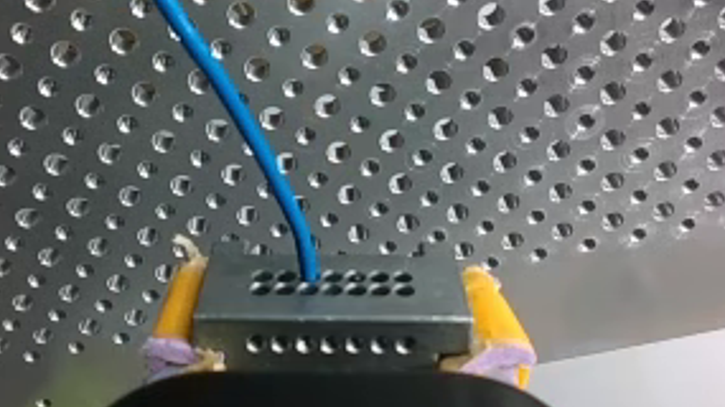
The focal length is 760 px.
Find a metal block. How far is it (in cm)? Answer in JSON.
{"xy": [382, 316], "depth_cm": 11.2}
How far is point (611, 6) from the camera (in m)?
0.256
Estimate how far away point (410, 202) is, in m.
0.298
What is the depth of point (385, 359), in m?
0.115
